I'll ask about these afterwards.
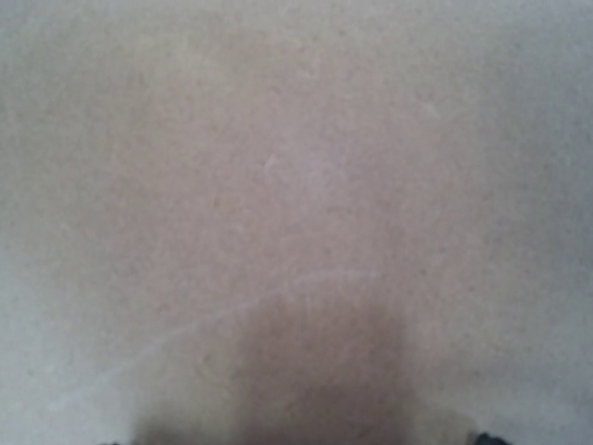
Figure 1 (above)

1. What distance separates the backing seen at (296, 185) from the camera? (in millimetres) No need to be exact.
101 mm
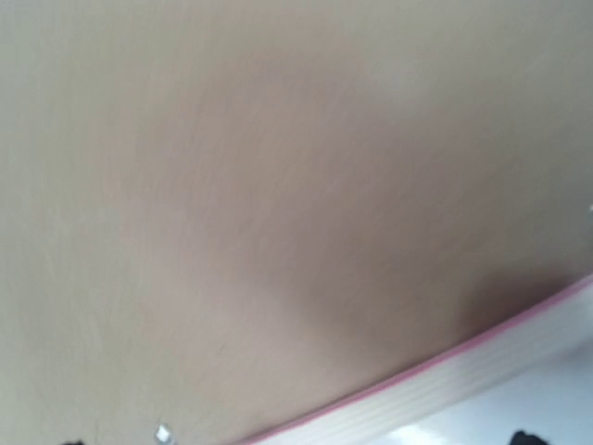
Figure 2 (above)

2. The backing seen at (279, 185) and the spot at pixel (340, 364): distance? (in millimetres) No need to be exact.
63 mm
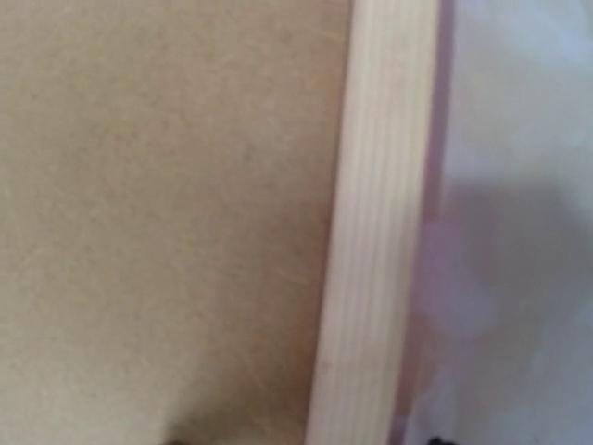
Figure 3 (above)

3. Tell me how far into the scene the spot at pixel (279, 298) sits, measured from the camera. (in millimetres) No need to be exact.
94 mm
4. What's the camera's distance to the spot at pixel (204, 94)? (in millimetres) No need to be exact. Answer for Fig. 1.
105 mm
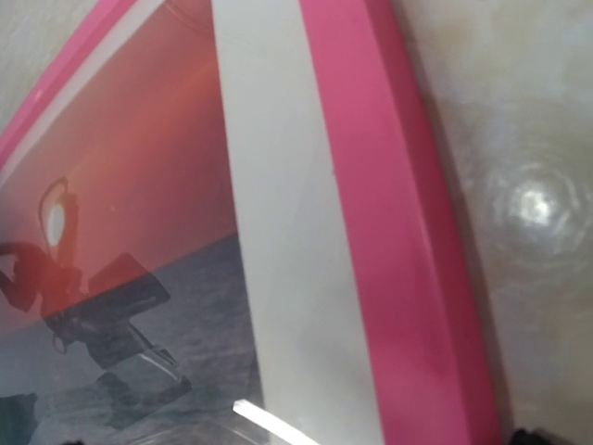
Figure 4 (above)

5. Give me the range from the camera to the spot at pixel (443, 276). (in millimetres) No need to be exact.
99 mm
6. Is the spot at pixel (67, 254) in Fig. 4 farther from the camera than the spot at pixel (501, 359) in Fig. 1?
yes
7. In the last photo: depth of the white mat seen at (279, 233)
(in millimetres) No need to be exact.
146 mm
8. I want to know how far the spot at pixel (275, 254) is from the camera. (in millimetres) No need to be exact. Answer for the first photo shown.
99 mm
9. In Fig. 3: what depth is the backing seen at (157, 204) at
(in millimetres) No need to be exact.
99 mm
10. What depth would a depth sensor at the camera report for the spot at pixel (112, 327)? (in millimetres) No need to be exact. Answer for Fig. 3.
103 mm
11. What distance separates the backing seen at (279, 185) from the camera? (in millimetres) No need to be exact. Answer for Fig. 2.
158 mm
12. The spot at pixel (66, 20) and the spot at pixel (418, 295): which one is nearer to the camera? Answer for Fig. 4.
the spot at pixel (418, 295)
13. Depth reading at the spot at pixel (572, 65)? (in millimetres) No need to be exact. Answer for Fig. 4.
96 mm
